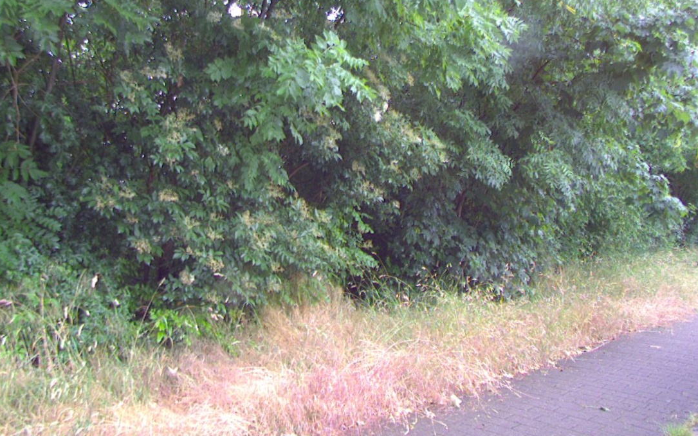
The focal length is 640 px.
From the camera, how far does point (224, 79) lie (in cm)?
445

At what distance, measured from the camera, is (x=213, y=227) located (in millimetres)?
4816

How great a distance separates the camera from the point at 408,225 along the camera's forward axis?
8.79 meters

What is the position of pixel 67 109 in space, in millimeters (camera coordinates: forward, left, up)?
(4504, 2086, 783)

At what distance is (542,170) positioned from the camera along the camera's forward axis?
7150mm

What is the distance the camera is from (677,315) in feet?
31.9

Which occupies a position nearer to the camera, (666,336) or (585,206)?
(666,336)

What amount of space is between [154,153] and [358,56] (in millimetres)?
1392

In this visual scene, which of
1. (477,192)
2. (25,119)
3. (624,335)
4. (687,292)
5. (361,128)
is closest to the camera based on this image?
(25,119)

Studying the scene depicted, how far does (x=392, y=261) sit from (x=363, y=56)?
509cm

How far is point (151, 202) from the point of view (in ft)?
14.6

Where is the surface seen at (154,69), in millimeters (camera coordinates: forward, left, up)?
(4223, 1324, 976)

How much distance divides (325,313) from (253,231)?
2.11 m

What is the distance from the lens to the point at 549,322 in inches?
282

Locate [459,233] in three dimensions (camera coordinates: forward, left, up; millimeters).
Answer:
(8939, -1454, -195)

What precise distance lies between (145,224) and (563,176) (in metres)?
4.57

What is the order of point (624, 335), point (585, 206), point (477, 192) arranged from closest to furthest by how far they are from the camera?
point (624, 335) → point (477, 192) → point (585, 206)

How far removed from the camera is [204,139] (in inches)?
187

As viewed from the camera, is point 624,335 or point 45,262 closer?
point 45,262

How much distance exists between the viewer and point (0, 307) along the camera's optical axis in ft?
13.1

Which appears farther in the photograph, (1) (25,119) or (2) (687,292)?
(2) (687,292)

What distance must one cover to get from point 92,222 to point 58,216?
0.28 meters

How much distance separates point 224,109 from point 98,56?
3.32 ft
